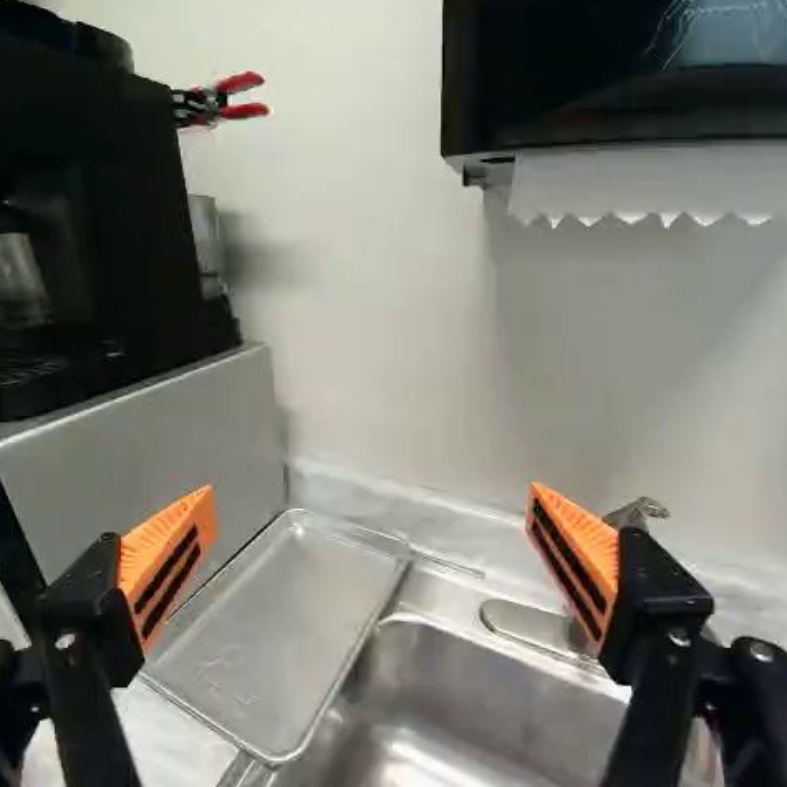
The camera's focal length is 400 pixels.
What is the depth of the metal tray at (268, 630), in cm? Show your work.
True size ≈ 31.9 cm
Edges: (209, 726), (337, 521)
Apparent size = √((337 - 209)² + (726 - 521)²) = 242 px
Depth = focal length × true size / apparent size = 400 × 31.9 / 242 = 52.7 cm
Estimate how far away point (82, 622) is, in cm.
10.4
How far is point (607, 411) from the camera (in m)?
0.483
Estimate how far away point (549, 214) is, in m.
0.286
